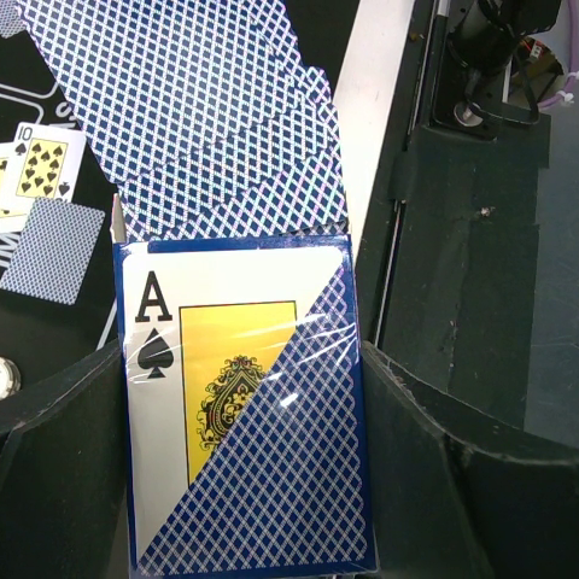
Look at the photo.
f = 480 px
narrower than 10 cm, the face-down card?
Yes.

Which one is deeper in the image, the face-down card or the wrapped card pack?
The face-down card.

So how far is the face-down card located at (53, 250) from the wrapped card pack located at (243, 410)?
33.4 cm.

